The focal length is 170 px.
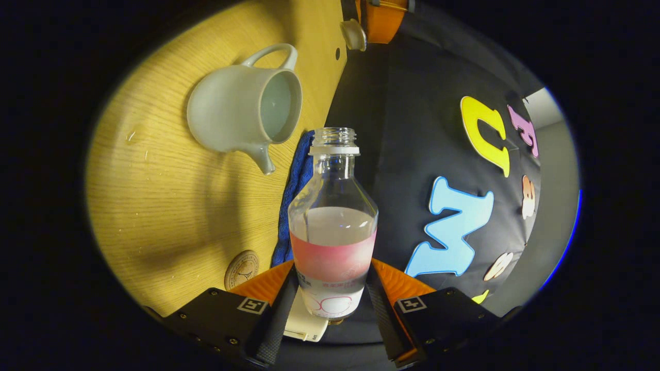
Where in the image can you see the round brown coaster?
(241, 269)

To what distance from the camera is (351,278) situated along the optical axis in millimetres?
89

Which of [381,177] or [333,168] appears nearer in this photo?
[333,168]

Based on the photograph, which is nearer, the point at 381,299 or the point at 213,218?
the point at 381,299

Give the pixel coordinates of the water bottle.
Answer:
(332, 226)

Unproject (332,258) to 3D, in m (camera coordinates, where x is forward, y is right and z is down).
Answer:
(0.080, 0.001, 0.041)

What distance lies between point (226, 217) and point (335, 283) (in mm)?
180

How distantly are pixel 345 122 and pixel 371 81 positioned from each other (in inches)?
8.48

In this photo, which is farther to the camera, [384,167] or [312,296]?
[384,167]

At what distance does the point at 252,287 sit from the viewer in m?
0.076

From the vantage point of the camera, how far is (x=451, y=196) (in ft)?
1.259

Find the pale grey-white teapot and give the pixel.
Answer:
(243, 103)

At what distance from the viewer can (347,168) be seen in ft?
0.294

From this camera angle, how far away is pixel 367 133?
426 mm

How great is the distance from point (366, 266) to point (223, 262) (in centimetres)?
21.2

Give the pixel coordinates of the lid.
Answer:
(353, 33)

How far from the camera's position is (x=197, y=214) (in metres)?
0.137

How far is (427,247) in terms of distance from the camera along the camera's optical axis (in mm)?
398

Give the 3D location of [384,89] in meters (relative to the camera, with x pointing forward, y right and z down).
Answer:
(0.417, 0.172, -0.367)

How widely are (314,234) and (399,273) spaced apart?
7.2 centimetres

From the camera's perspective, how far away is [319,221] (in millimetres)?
80
